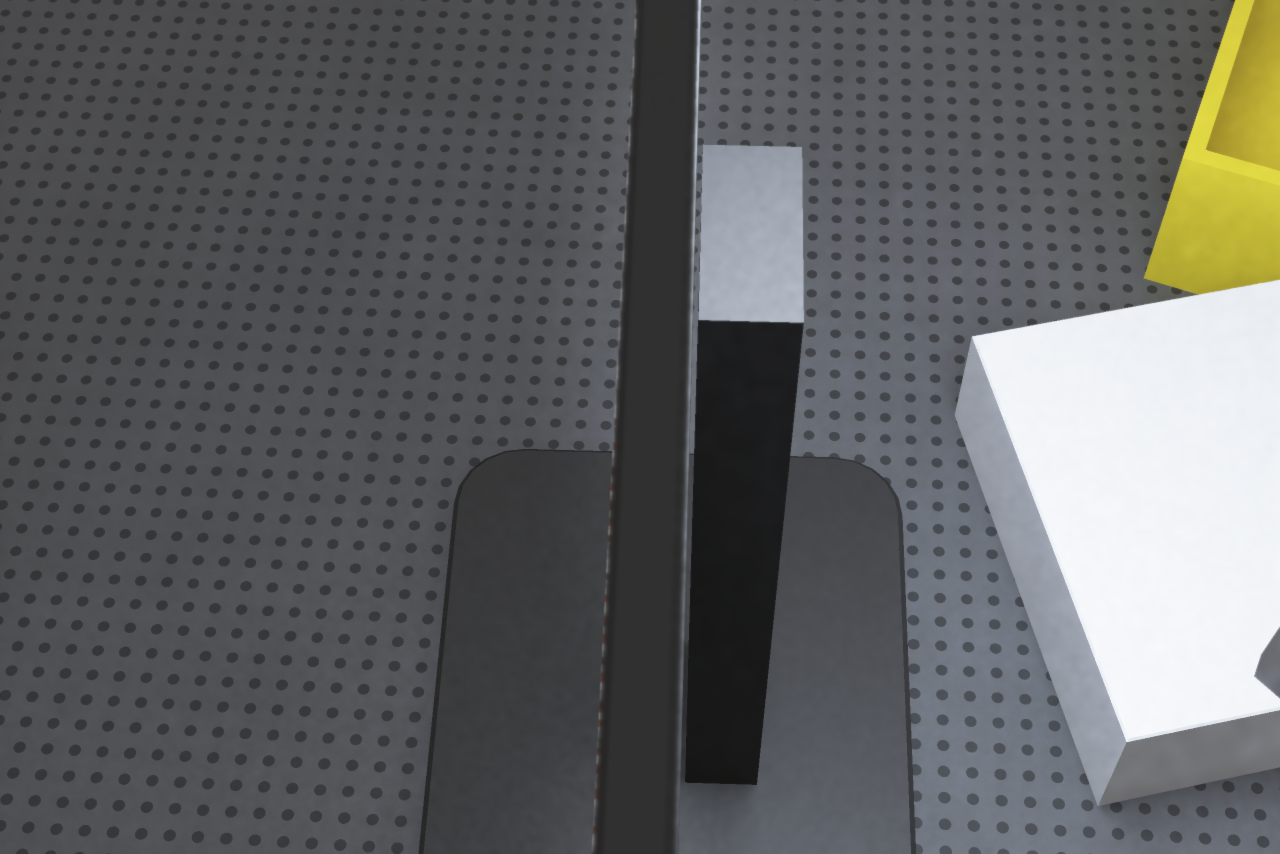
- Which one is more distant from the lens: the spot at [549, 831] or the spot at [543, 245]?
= spot at [543, 245]
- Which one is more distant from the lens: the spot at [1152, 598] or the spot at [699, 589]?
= spot at [1152, 598]
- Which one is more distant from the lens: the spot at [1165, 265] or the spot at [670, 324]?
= spot at [1165, 265]
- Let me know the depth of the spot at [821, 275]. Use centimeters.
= 84.6
